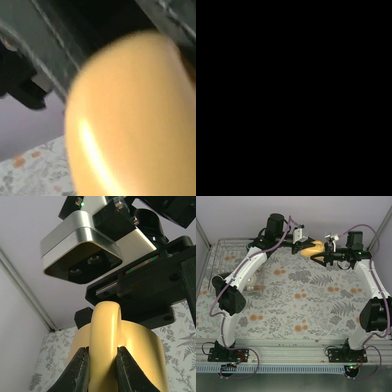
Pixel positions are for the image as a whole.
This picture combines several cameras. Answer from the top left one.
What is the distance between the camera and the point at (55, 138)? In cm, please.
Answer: 82.4 centimeters
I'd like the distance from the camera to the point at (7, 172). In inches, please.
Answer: 31.0 inches
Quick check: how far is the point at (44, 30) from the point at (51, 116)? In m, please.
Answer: 0.789 meters
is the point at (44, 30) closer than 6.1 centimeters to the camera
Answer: No
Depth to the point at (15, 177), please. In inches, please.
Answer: 29.9 inches
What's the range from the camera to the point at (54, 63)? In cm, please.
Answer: 7.7 centimeters
